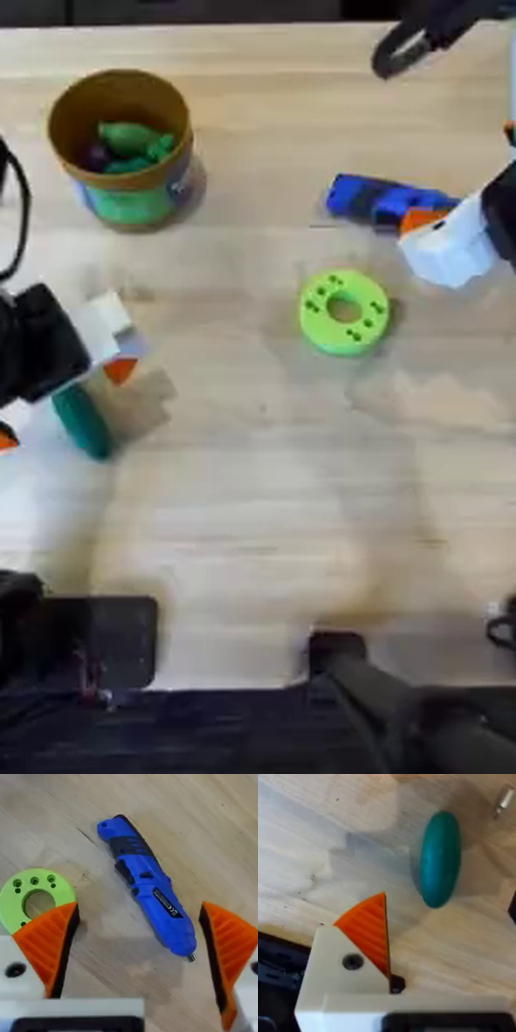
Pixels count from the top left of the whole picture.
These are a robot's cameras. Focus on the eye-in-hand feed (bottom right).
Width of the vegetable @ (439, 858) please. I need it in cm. 3
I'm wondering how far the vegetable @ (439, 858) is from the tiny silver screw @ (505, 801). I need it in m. 0.07
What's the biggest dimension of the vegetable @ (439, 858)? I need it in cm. 9
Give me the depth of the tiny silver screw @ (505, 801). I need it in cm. 22
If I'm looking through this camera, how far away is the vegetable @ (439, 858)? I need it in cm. 21
